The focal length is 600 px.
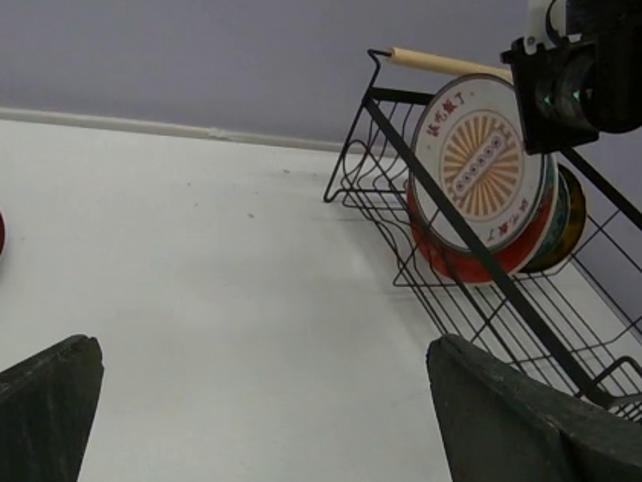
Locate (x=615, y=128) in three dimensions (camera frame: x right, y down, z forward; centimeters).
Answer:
(20.1, -7.6, 42.3)

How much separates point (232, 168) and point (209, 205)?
0.082 metres

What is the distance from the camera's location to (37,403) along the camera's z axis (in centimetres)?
10.9

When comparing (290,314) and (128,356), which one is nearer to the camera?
(128,356)

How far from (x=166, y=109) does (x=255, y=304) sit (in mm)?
334

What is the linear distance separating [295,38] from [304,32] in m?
0.014

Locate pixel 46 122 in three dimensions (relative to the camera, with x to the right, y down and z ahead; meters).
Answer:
(-0.311, -0.134, 0.666)

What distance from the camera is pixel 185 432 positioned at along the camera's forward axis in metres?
0.450

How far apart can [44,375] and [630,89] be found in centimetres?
40.9

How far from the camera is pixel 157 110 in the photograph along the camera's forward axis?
0.771 meters

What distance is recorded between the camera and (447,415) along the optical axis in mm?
137

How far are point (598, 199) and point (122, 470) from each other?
0.817 meters

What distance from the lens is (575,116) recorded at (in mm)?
448

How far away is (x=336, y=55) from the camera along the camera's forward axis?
0.824 m

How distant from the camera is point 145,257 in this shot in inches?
22.25

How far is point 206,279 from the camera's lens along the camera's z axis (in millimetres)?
576

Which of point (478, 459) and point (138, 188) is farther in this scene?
point (138, 188)

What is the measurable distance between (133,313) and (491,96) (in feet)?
1.467

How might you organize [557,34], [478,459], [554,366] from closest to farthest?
[478,459], [557,34], [554,366]

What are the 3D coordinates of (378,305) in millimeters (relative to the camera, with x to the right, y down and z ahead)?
(62, 71, 649)

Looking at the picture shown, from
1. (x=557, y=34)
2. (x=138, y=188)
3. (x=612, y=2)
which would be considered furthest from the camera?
(x=138, y=188)

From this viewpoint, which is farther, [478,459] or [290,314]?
[290,314]

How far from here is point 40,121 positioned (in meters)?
0.662
